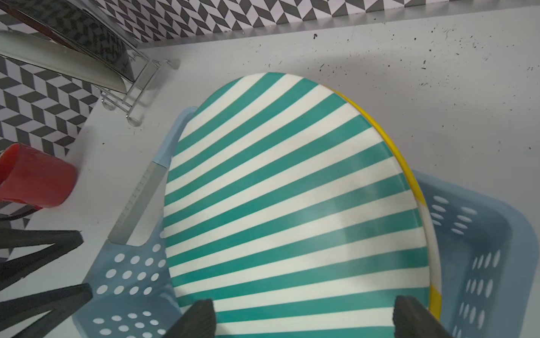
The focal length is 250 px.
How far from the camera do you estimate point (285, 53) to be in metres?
0.363

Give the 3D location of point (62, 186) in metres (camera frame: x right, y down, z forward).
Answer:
(-0.368, 0.027, 0.468)

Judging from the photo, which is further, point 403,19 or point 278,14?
point 278,14

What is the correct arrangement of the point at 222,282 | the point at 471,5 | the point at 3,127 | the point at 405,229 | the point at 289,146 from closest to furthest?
the point at 405,229
the point at 289,146
the point at 222,282
the point at 471,5
the point at 3,127

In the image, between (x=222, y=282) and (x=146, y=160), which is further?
(x=146, y=160)

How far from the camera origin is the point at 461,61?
250mm

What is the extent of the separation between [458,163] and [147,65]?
0.536 meters

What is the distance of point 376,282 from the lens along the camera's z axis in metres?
0.143

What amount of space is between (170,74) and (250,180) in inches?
14.22

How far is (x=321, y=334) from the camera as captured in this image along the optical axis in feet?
0.528

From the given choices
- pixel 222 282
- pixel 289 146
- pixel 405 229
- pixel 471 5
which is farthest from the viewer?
pixel 471 5

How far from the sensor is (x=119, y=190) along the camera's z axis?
0.410 m

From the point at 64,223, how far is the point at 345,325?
0.503 meters

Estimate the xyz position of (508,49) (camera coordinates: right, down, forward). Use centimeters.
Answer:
(23.4, -10.9, 23.5)

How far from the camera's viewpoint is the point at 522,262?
0.130 metres

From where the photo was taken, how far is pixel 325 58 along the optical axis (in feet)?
1.077

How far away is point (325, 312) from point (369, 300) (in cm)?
2.9

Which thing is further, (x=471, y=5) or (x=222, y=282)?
(x=471, y=5)

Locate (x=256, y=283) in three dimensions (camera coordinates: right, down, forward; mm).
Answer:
(-9, 78, 190)

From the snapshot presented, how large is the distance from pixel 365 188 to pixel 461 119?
159mm

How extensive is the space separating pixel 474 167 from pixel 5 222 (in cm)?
75.9

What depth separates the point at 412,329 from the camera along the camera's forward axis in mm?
76

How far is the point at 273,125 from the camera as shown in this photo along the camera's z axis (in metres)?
0.189
